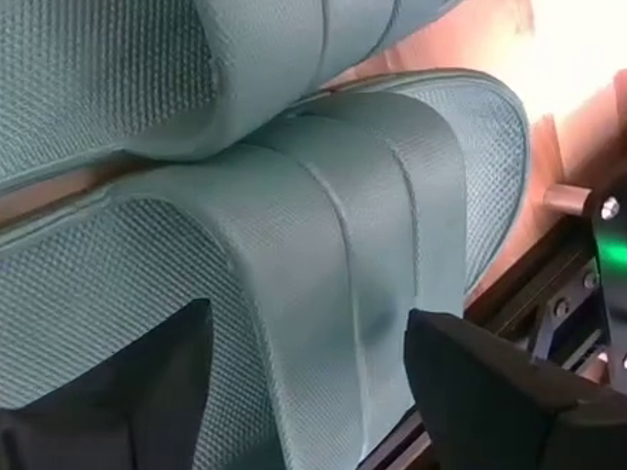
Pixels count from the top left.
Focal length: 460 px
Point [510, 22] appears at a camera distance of 19 cm.
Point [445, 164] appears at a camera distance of 12 cm.
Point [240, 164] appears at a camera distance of 9 cm.
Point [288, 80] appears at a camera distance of 8 cm.
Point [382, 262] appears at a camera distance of 11 cm.
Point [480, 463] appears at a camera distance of 8 cm.
